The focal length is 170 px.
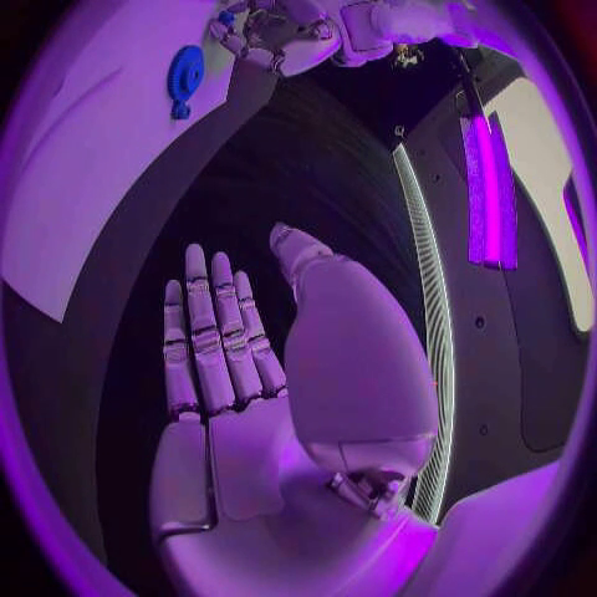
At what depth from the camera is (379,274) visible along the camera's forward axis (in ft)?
3.720

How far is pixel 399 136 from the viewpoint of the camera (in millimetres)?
1927
